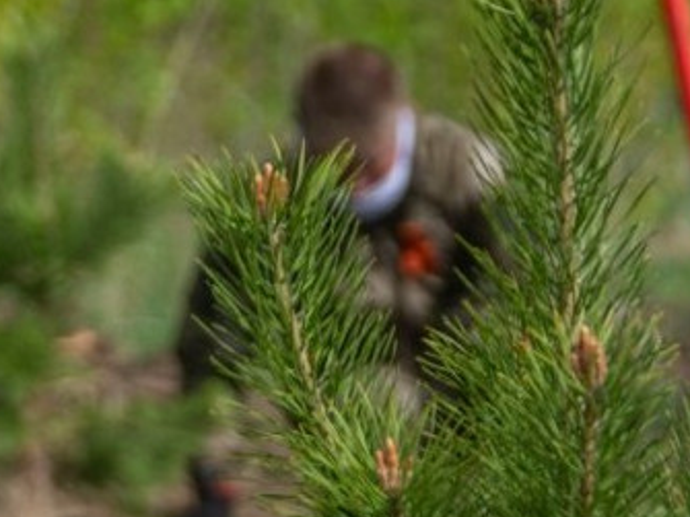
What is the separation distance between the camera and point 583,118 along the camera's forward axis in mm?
5649

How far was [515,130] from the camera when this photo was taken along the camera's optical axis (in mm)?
5722

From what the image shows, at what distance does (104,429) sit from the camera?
1427 cm

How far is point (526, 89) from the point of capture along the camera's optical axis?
566cm

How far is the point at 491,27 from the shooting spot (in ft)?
18.6

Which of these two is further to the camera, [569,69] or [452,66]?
[452,66]

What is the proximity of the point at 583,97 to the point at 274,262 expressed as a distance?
382mm

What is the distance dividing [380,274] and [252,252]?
866 cm

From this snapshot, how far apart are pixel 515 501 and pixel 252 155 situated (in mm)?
475

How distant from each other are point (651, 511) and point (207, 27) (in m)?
27.3

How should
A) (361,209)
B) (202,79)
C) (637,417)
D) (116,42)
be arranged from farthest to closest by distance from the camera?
(202,79) > (116,42) > (361,209) > (637,417)

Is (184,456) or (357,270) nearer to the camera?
(357,270)

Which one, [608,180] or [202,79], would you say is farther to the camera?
[202,79]

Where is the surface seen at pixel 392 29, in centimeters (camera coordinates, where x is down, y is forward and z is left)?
(-123, 2915, -26)

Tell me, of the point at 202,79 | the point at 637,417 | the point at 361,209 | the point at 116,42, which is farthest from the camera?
the point at 202,79

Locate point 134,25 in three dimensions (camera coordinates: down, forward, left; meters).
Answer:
(-1.20, 28.01, 1.09)

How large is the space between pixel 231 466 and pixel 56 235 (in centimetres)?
251

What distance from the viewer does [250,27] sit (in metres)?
31.3

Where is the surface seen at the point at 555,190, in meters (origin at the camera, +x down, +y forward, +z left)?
(-0.07, 5.71, -0.22)

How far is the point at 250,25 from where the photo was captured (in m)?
31.3

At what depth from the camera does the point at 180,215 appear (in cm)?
3411

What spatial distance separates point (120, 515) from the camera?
49.9 feet

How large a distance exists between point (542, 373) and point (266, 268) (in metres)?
0.34
